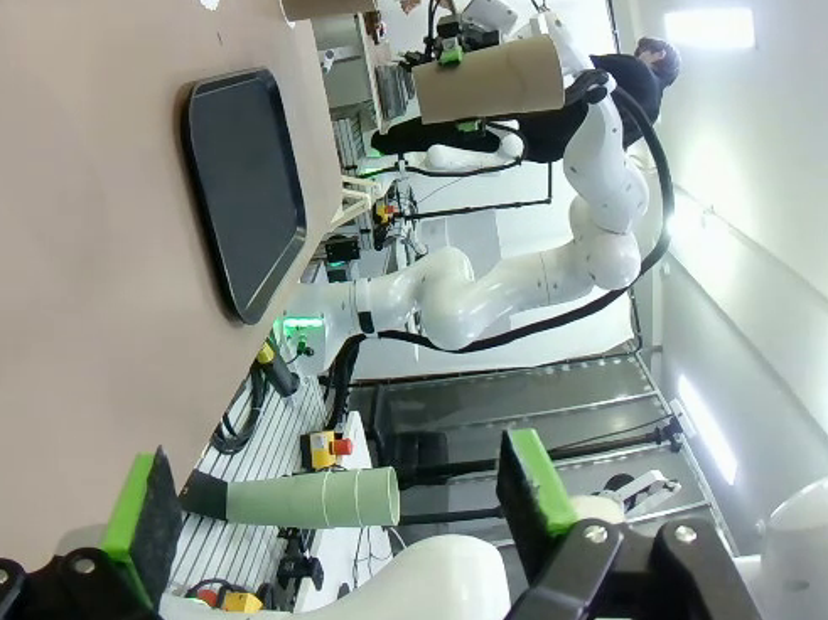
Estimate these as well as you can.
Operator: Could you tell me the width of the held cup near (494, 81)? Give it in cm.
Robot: about 7.7cm
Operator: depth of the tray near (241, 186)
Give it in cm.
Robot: about 74.2cm
